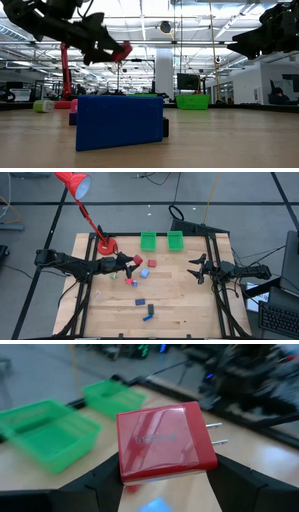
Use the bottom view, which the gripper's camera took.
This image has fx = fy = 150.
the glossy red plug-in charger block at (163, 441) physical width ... 51 mm
